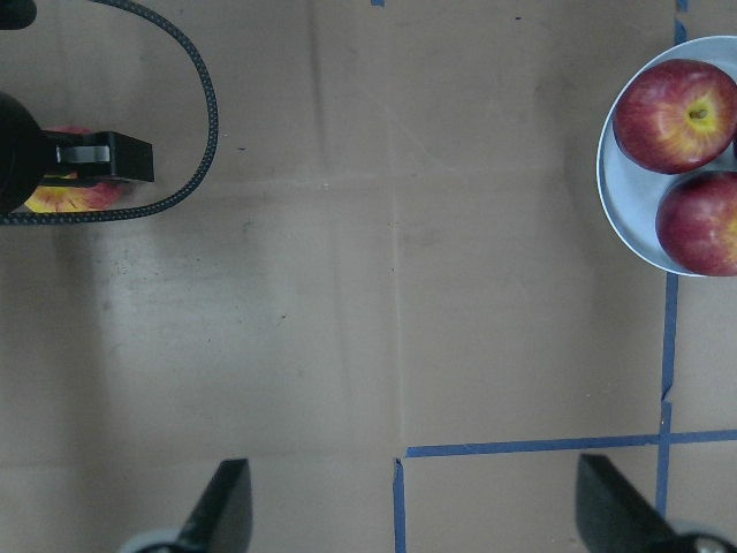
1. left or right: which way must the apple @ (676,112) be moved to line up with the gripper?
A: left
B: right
A
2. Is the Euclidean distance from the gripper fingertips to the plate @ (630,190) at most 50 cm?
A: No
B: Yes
B
